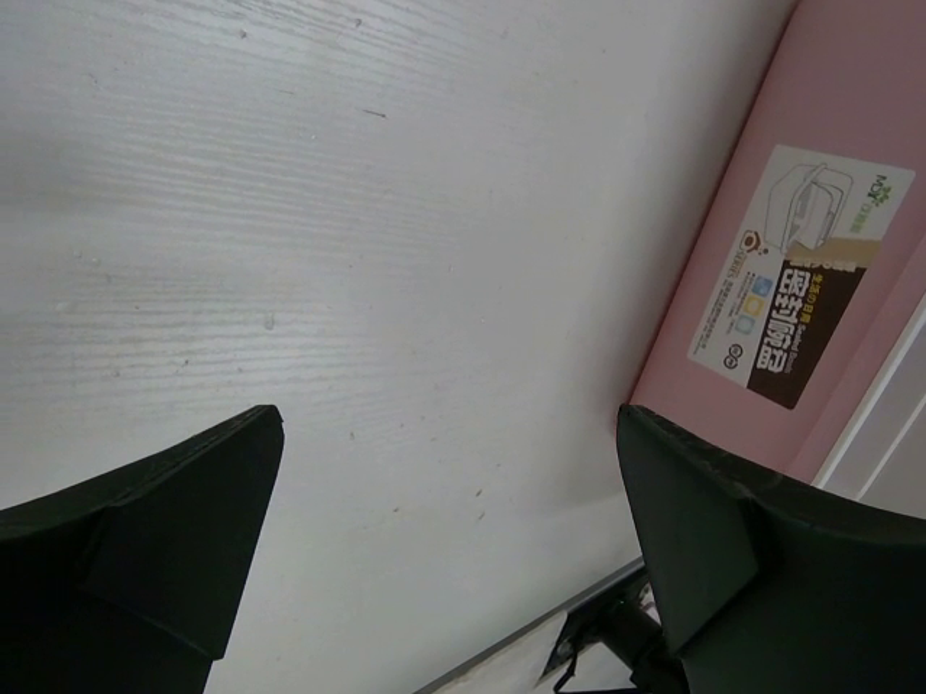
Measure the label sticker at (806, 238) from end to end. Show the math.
True size ≈ 14.7 cm
Edge pixels: (735, 380), (846, 159)
Size in the image = √((846 − 735)² + (380 − 159)²) = 247 px
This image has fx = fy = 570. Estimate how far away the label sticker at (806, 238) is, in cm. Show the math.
Distance = focal length × true size / size in the image = 570 × 14.7 / 247 = 33.9 cm
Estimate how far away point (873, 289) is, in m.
0.316
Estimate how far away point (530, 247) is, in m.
0.293
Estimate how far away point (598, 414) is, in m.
0.438
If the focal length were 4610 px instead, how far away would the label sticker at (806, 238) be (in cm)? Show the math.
Distance = focal length × true size / size in the image = 4610 × 14.7 / 247 = 274.4 cm
